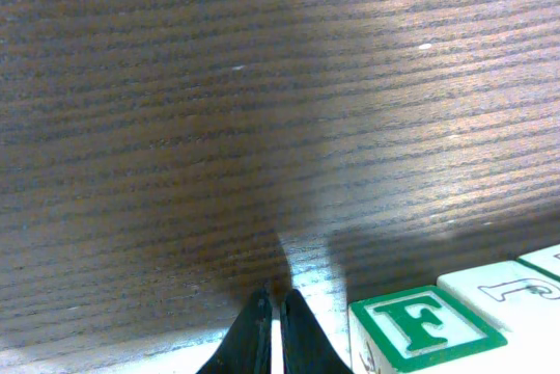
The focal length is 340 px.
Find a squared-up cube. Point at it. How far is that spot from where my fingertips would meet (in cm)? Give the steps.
Where the fingertips would meet: pixel (272, 307), depth ≈ 9.5 cm
Squared-up cube: pixel (417, 332), depth ≈ 8.5 cm
Forward = object depth − fingertip depth = 8.5 − 9.5 = -1.0 cm
Right of the fingertips ≈ 3.7 cm
Down from the fingertips ≈ 0.3 cm
Straight-line distance = √(forward² + right² + down²) = √((-1.0)² + 3.7² + 0.3²) = 3.8 cm
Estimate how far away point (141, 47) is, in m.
0.08
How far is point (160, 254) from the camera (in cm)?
8.7
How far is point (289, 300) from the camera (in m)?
0.08
